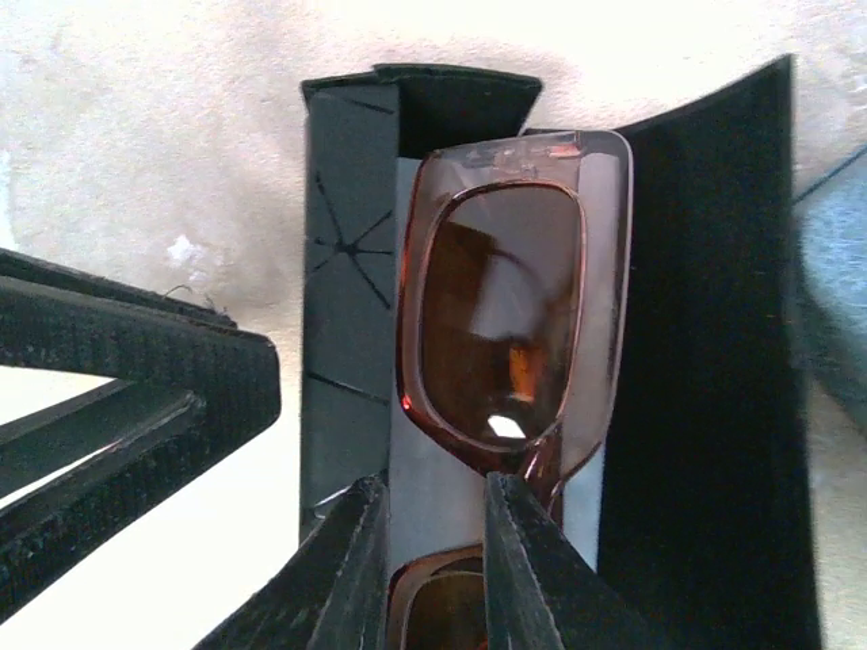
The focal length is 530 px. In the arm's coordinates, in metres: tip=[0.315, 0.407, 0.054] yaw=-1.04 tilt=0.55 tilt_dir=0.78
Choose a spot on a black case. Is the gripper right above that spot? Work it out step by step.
Black case: at (706, 540)
Spot straight below the gripper: (452, 480)
Gap right in the image ≈ 0.060 m
Gap up in the image ≈ -0.018 m
Image right, in the arm's axes = (cos(yaw), sin(yaw)) = (cos(-1.04), sin(-1.04)) = (0.506, -0.862)
Image up, in the arm's axes = (-sin(yaw), cos(yaw)) = (0.862, 0.506)
Move = gap right × image right + gap up × image up = 0.060 × (0.506, -0.862) + (-0.018) × (0.862, 0.506) = (0.015, -0.061) m
Target = tip + move = (0.315, 0.407) + (0.015, -0.061) = (0.330, 0.346) m
Length of the move = √(0.015² + (-0.061)²) = 0.063 m
Lined up (within 0.02 m)? 0.063 ≥ 0.02, so no
